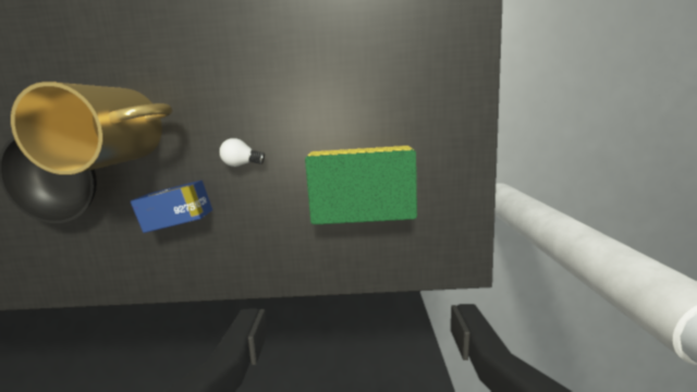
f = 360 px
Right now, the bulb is 11.3 inches from the gripper tips.
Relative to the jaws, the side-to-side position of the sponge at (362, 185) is 0.3 inches right.
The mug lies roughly 15.2 inches from the fingertips.
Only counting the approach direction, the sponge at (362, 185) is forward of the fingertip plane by 9.6 inches.
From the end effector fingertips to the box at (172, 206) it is 12.5 inches.
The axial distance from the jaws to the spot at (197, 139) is 11.3 inches.
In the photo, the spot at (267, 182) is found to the left of the gripper.
